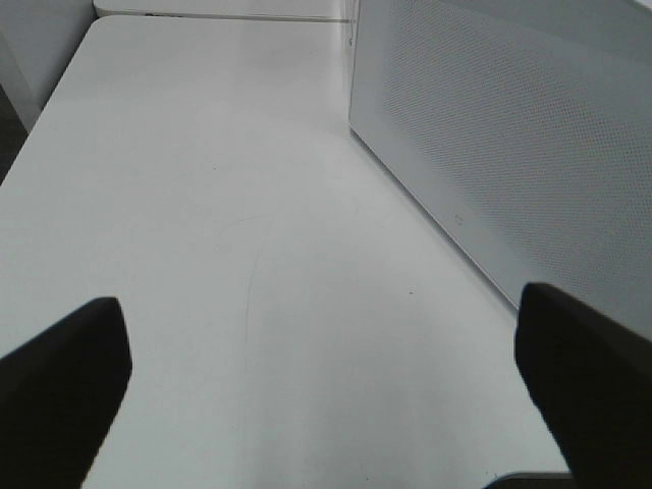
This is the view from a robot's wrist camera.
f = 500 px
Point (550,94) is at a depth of 11.8 in.
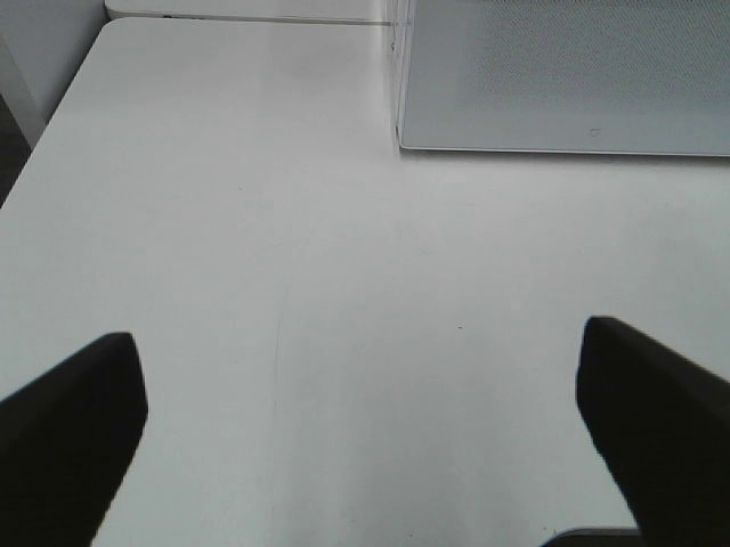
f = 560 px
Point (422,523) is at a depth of 13.1 in.
